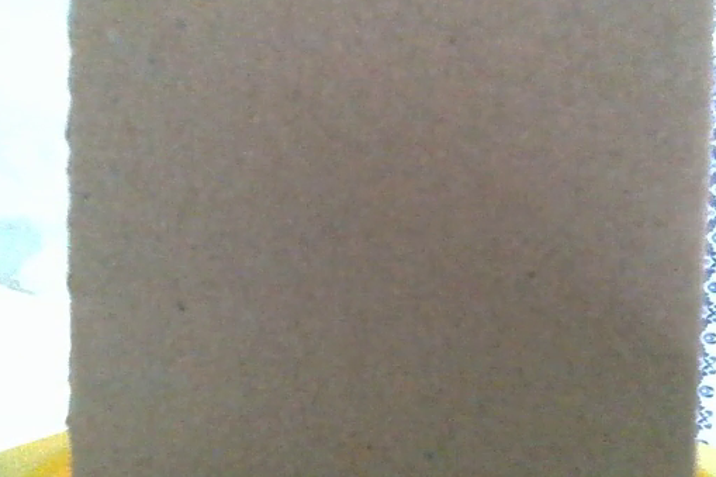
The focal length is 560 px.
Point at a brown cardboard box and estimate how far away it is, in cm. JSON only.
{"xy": [390, 121], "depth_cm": 5.3}
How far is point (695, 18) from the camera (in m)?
0.051
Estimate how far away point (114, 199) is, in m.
0.054
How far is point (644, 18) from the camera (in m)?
0.051
